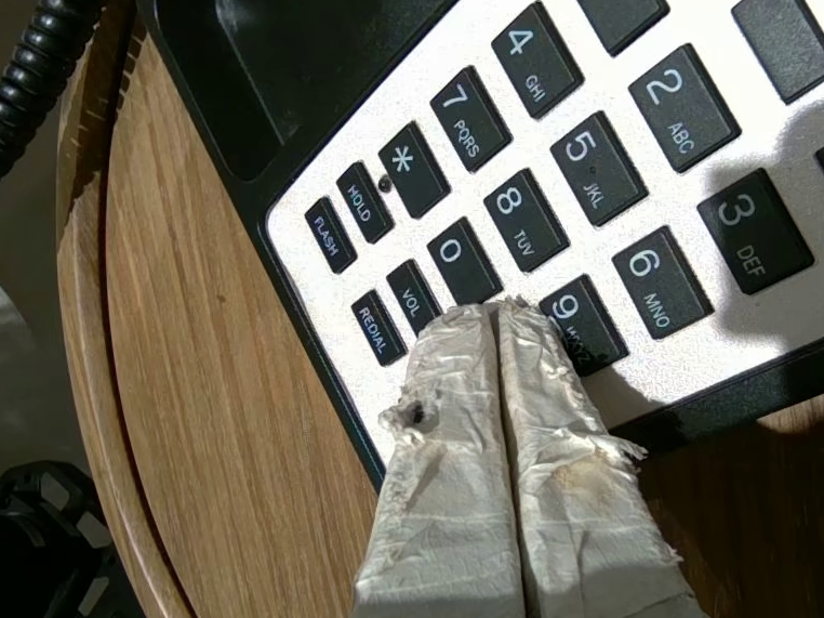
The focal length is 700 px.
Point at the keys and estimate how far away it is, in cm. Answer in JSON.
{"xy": [582, 172], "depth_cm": 10.7}
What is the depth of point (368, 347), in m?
0.149
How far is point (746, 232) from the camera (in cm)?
9.4
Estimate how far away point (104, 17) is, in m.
0.212
